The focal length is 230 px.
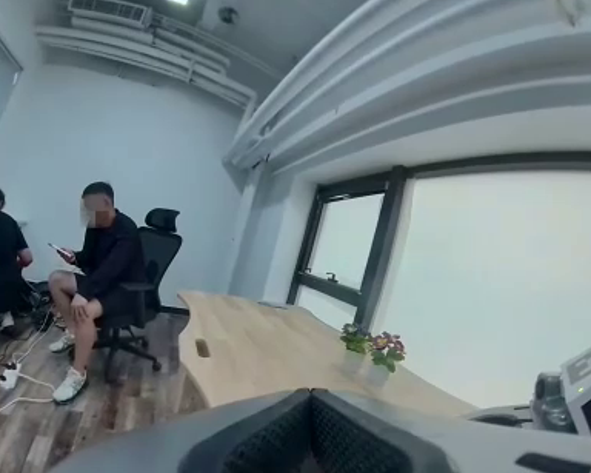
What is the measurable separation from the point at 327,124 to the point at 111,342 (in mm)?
2138

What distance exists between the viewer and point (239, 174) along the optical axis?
112.06 inches

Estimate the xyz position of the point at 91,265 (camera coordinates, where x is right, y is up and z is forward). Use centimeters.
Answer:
(-136.2, -13.9, 127.4)

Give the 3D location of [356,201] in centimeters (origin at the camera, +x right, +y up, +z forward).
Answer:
(46.5, 28.1, 178.0)

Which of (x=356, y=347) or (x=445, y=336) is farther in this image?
(x=445, y=336)

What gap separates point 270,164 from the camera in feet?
8.400

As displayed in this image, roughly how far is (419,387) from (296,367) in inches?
15.74

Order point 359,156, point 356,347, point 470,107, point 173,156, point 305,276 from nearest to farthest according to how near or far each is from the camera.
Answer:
point 356,347
point 470,107
point 359,156
point 305,276
point 173,156

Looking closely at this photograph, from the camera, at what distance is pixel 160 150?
7.865ft

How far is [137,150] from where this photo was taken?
2276 mm

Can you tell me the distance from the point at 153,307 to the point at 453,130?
6.587 ft

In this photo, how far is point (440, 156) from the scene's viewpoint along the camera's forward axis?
1.143 metres

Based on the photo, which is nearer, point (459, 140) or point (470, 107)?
point (470, 107)

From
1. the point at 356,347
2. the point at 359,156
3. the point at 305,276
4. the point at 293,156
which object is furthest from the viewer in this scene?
the point at 293,156

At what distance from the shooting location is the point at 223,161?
274.6cm

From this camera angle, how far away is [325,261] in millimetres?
1922

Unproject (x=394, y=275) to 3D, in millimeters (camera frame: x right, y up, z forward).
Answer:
(599, -220, 1318)

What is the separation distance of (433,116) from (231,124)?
2.416 meters

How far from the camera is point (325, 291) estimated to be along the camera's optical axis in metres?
1.721

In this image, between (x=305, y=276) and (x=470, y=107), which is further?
(x=305, y=276)

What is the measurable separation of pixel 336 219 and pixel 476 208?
1.092 metres

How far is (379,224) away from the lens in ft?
4.645

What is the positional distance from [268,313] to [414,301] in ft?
2.613
